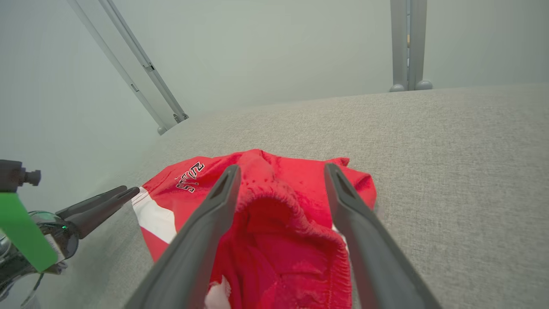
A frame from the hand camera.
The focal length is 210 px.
> How far apart, point to point, are the spot at (446,261) and the spot at (320,73)?
1: 39.0 centimetres
2: 62.4 centimetres
2
> Kindly provide the distance between the spot at (145,62) and the spot at (437,171).
1: 323.6 centimetres
2: 116.1 centimetres
3: 69.5 centimetres
4: 193.8 centimetres
2
> Which is further off, the spot at (446,261) or the spot at (407,196)?
1: the spot at (407,196)
2: the spot at (446,261)
1
> What's the z-distance of the spot at (139,159) from the camera?
1: 48.1 centimetres
2: 99.7 centimetres
1
> How much distance separates the camera from the spot at (455,275)?
1: 13.2 centimetres
2: 20.5 centimetres
3: 8.5 centimetres
1
> Range to the spot at (320,73)?
1: 66.9 centimetres
2: 258.9 centimetres
3: 164.9 centimetres
4: 105.0 centimetres
1
